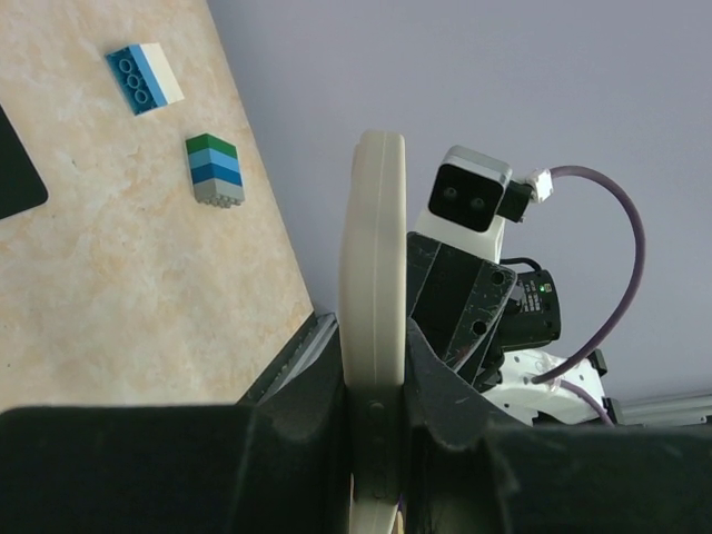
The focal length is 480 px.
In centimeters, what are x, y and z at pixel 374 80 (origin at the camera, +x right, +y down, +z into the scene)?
(3.0, -30.2, 77.6)

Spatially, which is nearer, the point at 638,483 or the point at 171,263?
the point at 638,483

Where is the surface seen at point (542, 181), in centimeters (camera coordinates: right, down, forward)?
(11.8, -5.4, 29.9)

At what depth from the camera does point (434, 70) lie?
2.461 ft

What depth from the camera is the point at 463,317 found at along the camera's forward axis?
0.267 meters

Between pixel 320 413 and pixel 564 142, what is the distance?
2.506 ft

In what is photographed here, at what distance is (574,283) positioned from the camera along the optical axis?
792mm

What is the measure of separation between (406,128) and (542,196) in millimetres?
519

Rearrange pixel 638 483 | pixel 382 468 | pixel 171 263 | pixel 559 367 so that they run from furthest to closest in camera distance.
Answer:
pixel 171 263, pixel 559 367, pixel 382 468, pixel 638 483

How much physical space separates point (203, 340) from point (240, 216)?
0.209 metres

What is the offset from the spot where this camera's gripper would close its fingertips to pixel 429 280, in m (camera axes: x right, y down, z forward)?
(0.037, -0.011, 0.136)

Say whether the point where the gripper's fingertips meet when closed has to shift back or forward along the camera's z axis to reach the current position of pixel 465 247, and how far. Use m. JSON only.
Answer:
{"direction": "forward", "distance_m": 0.152}

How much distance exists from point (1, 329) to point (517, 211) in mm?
362

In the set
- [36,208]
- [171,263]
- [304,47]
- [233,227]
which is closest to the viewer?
[36,208]

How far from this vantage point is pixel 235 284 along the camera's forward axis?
63.8cm

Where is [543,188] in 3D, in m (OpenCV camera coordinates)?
(0.120, -0.050, 0.301)

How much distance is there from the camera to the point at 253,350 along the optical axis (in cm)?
64.0

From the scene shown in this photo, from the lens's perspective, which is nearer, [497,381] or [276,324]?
[497,381]

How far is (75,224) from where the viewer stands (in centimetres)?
42.5

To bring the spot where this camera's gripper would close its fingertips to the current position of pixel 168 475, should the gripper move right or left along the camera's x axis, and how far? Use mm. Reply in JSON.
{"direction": "left", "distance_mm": 20}

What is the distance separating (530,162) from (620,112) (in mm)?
147

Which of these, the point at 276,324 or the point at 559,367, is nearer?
the point at 559,367

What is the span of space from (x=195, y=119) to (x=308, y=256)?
1.055ft

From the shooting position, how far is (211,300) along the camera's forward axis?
0.584 m

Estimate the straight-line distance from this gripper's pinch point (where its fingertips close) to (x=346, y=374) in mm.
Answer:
50

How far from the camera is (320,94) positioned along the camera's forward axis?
31.55 inches

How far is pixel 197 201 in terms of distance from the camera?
1.970 ft
